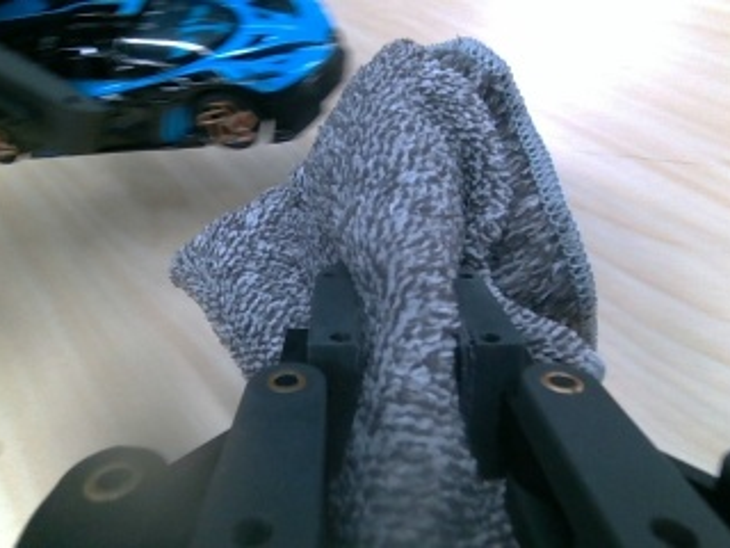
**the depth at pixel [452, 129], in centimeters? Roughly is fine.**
about 11 centimeters

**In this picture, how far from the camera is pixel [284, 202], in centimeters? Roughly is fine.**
about 14 centimeters

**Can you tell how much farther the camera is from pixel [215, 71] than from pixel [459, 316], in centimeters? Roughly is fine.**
about 6 centimeters

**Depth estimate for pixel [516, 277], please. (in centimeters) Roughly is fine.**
about 12 centimeters

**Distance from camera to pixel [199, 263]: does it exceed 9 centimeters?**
yes

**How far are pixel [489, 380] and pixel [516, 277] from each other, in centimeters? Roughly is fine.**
about 5 centimeters

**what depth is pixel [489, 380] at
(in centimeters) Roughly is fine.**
about 8 centimeters

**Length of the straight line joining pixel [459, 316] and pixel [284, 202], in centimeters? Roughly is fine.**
about 7 centimeters

